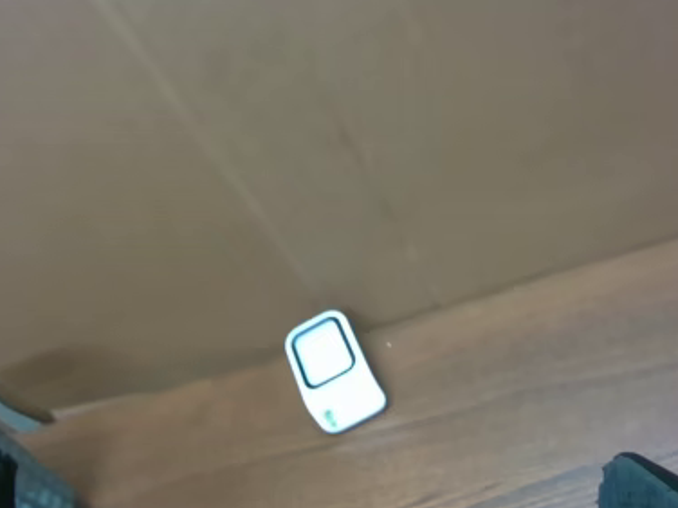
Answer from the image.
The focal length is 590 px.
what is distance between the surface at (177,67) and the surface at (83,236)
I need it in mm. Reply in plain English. It comes to 286 millimetres.
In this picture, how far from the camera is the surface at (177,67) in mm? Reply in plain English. 566 millimetres or so.
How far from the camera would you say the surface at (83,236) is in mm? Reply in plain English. 734 millimetres.
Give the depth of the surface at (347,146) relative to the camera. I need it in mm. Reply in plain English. 626 millimetres from the camera.
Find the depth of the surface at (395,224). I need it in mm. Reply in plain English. That's 699 millimetres.
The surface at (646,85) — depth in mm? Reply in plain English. Maybe 572 millimetres.
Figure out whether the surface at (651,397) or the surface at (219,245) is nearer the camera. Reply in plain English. The surface at (651,397), by the look of it.
